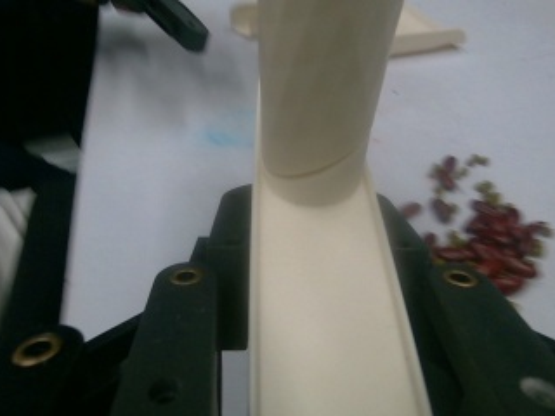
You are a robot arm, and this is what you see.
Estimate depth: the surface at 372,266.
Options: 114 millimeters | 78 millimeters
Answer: 78 millimeters
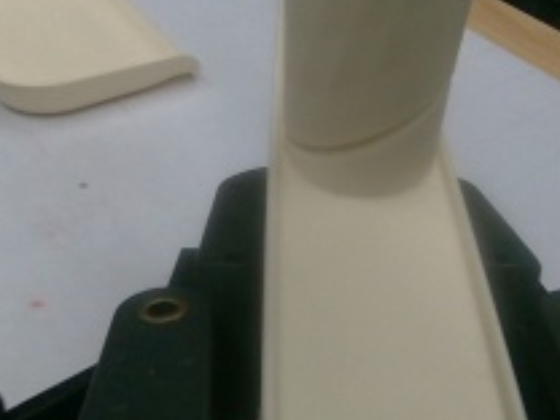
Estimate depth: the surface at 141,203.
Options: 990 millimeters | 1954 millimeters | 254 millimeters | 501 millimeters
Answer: 254 millimeters
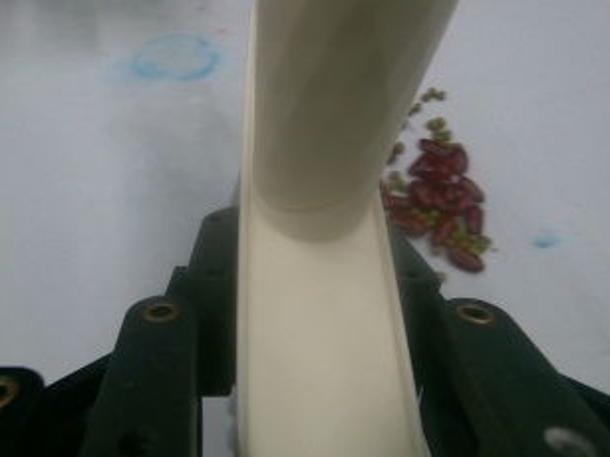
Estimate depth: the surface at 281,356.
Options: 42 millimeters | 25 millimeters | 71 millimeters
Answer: 71 millimeters
